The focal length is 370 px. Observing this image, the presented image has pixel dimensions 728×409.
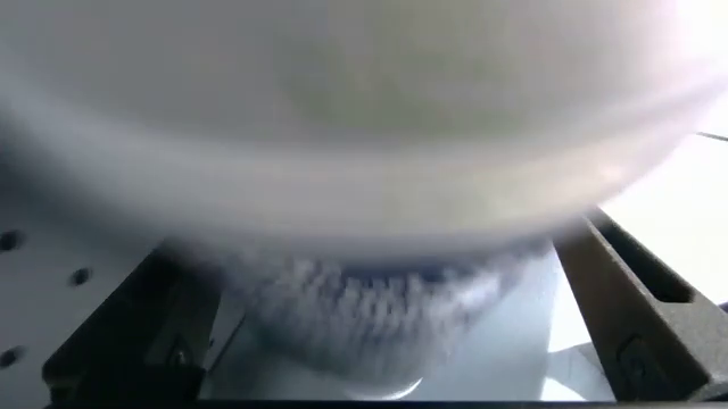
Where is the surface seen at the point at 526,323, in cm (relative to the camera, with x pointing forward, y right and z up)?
(20.5, 9.1, -6.4)

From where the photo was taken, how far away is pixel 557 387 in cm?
18.7

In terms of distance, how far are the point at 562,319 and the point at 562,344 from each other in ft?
0.046

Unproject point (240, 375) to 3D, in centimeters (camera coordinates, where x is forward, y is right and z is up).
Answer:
(18.7, -6.1, -8.5)

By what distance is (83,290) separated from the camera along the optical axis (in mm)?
114

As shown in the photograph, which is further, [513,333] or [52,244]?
[513,333]

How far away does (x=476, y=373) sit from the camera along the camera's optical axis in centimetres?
19.1

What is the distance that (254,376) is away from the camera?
0.188 metres

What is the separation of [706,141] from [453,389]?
269mm

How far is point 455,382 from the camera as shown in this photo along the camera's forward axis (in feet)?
0.620

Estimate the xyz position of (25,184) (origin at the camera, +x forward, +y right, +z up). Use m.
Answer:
(0.089, -0.081, 0.005)

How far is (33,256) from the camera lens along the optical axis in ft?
0.317

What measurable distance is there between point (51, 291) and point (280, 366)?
0.112m

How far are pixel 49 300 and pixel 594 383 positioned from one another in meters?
0.232

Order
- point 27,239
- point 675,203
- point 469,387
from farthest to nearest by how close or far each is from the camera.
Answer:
point 675,203 > point 469,387 > point 27,239

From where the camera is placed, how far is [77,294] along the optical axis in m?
0.113

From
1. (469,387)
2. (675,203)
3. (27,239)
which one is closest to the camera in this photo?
(27,239)

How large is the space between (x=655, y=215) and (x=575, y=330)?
104mm

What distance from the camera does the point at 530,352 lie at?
196 millimetres

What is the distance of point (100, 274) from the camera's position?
117 millimetres

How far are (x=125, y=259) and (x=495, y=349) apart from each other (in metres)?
0.177

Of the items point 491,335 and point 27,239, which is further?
point 491,335

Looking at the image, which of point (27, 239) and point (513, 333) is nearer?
point (27, 239)
